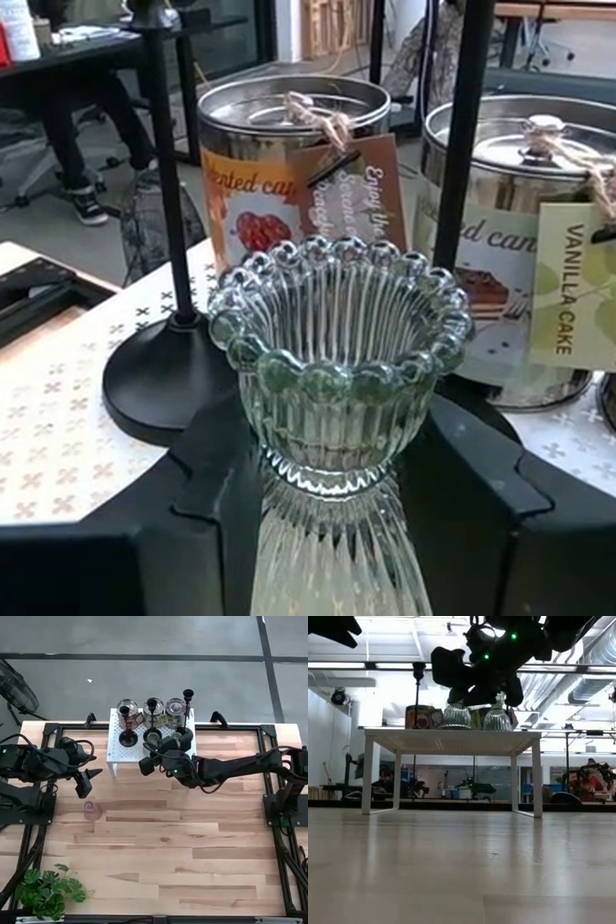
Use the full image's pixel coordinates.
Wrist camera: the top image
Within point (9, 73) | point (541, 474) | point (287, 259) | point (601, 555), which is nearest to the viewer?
point (601, 555)

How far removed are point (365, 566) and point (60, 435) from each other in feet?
0.439

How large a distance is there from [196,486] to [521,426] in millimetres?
158

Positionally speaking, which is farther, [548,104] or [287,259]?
[548,104]

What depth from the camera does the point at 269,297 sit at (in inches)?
3.63

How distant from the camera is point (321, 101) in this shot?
23.8 centimetres

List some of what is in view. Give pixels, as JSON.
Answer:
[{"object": "clear ribbed glass holder", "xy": [336, 370]}]

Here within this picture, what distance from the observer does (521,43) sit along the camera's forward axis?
321.2 cm

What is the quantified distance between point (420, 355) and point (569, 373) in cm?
13.7

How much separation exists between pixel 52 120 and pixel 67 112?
85mm

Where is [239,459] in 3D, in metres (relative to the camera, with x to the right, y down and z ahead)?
(-0.009, 0.020, 0.072)

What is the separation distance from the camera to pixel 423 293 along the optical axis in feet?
0.294

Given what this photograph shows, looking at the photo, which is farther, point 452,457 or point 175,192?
point 175,192

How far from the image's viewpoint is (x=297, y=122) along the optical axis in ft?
0.692

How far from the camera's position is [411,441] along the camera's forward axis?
3.43 inches

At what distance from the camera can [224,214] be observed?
218mm

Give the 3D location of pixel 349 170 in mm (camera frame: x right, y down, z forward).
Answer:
(14, -47, 190)

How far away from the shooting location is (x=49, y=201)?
2.873 m
